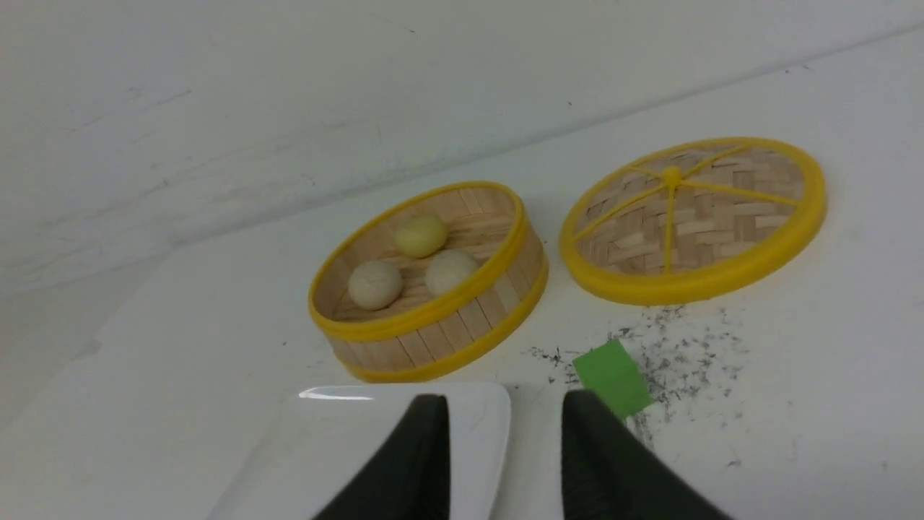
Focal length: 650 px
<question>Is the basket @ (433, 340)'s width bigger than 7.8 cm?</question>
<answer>yes</answer>
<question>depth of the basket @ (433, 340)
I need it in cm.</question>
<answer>about 48.6 cm</answer>
